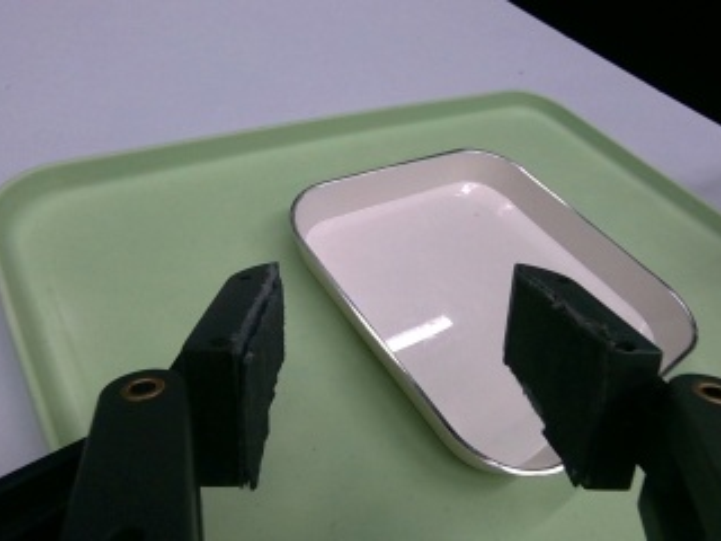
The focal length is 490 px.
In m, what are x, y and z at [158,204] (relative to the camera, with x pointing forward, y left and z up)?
(0.228, 0.095, 0.031)

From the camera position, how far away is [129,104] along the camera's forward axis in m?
0.284

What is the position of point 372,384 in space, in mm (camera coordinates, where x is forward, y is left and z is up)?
(188, -5, -44)

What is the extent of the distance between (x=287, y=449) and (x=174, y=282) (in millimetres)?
84

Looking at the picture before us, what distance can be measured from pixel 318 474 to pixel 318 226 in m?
0.120

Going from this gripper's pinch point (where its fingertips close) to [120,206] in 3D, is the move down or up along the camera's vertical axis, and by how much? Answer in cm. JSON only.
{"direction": "up", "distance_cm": 3.7}

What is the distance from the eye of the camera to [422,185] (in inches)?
10.95

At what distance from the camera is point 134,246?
208 mm

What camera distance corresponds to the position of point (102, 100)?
0.923 ft

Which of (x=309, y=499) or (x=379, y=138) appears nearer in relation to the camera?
(x=309, y=499)

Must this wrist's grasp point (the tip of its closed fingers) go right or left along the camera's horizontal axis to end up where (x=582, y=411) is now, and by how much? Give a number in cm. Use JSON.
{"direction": "right", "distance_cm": 2.7}

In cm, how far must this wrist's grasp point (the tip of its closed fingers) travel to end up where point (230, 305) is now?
4.2

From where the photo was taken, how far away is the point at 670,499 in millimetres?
64

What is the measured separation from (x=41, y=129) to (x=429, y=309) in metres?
0.221

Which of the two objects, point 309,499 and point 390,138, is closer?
point 309,499

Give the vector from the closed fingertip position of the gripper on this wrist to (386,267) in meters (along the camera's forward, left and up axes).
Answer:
(0.120, -0.004, 0.009)

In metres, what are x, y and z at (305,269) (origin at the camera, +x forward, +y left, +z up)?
(0.221, 0.025, 0.000)

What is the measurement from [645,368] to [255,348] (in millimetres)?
58

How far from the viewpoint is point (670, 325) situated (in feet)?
0.763

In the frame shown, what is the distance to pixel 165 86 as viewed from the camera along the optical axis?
305 millimetres

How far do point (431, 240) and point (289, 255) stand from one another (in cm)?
7.6

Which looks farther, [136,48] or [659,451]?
[136,48]

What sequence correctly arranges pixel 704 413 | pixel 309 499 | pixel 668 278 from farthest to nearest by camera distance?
pixel 668 278 → pixel 309 499 → pixel 704 413

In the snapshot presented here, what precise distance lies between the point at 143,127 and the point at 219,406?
0.246 m

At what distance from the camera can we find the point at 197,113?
0.292m

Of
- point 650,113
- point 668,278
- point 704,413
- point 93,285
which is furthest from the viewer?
point 650,113

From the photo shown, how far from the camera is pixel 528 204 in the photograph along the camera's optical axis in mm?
287
